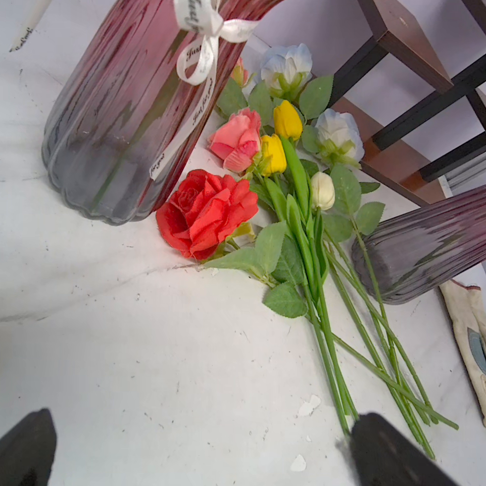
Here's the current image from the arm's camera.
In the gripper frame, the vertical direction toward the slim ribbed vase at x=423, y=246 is down.
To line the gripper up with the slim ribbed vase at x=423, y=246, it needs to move 24.8 cm to the right.
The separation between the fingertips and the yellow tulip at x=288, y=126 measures 38.6 cm.
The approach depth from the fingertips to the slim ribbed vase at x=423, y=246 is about 28.3 cm.
